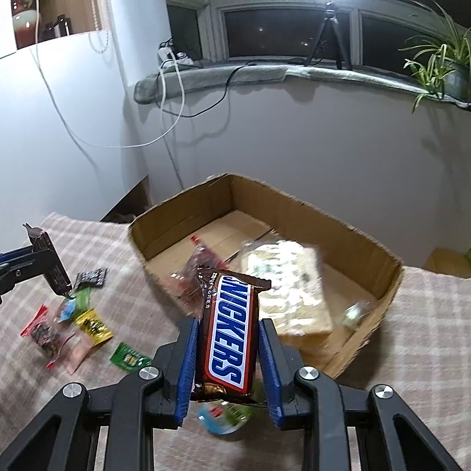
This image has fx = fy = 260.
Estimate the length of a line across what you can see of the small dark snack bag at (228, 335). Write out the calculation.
Physical size: about 2.5 cm
Endpoints: (198, 333), (258, 337)
Size in pixels = sqrt((258 - 198)^2 + (337 - 333)^2) = 60 px
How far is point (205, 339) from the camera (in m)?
0.100
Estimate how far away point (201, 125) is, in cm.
60.8
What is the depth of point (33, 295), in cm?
29.6
